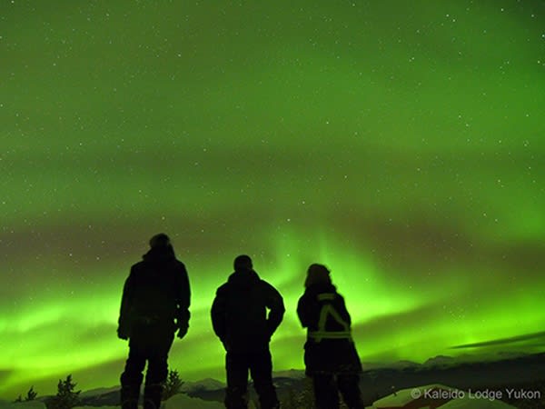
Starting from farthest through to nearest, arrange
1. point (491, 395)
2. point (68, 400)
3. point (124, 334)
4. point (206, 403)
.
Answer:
point (68, 400) → point (206, 403) → point (491, 395) → point (124, 334)

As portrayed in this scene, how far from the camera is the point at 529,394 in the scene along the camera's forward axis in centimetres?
1210

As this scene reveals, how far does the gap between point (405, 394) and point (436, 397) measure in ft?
3.35

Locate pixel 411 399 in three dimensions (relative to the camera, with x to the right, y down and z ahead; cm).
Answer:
(327, 459, 1123)

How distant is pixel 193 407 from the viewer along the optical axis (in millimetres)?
15883

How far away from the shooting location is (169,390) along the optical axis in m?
32.5

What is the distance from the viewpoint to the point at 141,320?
6.11 m

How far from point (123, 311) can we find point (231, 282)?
1.48 meters

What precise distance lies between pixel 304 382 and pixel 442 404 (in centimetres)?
1974

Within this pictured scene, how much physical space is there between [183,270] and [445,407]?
6608 millimetres

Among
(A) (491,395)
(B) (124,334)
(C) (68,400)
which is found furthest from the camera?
(C) (68,400)

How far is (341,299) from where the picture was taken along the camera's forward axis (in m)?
6.66

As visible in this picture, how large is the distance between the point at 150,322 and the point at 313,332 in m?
2.19

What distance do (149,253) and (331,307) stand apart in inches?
102

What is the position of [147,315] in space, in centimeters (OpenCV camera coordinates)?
(-162, 144, 616)

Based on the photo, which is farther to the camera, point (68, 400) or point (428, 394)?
point (68, 400)

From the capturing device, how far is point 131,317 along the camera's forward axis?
6160mm

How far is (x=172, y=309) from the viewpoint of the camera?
6332 millimetres

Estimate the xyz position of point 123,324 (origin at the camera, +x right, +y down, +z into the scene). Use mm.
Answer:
(-1917, 1553, 6148)

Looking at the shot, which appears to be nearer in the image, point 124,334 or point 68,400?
point 124,334

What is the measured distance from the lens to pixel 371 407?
10578 millimetres

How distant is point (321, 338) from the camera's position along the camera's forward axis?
6.44 metres

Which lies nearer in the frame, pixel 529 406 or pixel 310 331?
pixel 310 331
